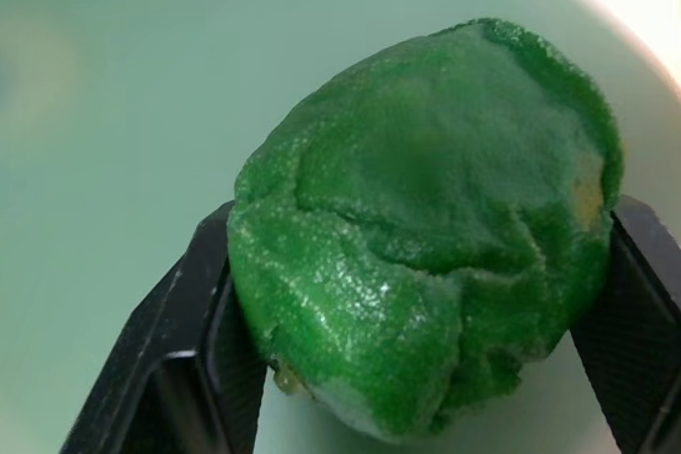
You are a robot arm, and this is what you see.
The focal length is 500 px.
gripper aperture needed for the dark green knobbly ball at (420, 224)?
Around 6.1 centimetres

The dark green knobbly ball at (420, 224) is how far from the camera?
Around 5.9 centimetres

